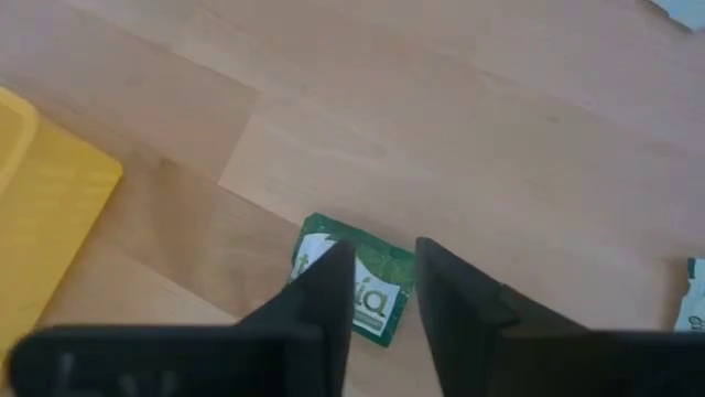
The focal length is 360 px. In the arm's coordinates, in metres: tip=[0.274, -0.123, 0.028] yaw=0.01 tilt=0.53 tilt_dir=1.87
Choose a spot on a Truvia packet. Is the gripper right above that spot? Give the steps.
Truvia packet: pixel (382, 260)
Going straight down, the gripper lands at: (392, 256)
Offset right in the image ≈ -0.004 m
Offset up in the image ≈ -0.002 m
Image right, in the arm's axes = (cos(yaw), sin(yaw)) = (cos(0.01), sin(0.01)) = (1.000, 0.010)
Image up, in the arm's axes = (-sin(yaw), cos(yaw)) = (-0.010, 1.000)
Move = offset right × image right + offset up × image up = -0.004 × (1.000, 0.010) + (-0.002) × (-0.010, 1.000) = (-0.004, -0.002) m
Target = tip + move = (0.274, -0.123) + (-0.004, -0.002) = (0.270, -0.125) m
Length of the move = √((-0.004)² + (-0.002)²) = 0.004 m
Lined up (within 0.02 m)? 0.004 < 0.02, so yes
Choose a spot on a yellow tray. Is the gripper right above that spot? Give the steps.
Yellow tray: pixel (60, 176)
Going straight down, the gripper lands at: (392, 256)
Offset right in the image ≈ -0.120 m
Offset up in the image ≈ 0.028 m
Image right, in the arm's axes = (cos(yaw), sin(yaw)) = (cos(0.01), sin(0.01)) = (1.000, 0.010)
Image up, in the arm's axes = (-sin(yaw), cos(yaw)) = (-0.010, 1.000)
Move = offset right × image right + offset up × image up = -0.120 × (1.000, 0.010) + 0.028 × (-0.010, 1.000) = (-0.120, 0.027) m
Target = tip + move = (0.274, -0.123) + (-0.120, 0.027) = (0.154, -0.096) m
Length of the move = √((-0.120)² + 0.027²) = 0.123 m
Lined up (within 0.02 m)? 0.123 ≥ 0.02, so no
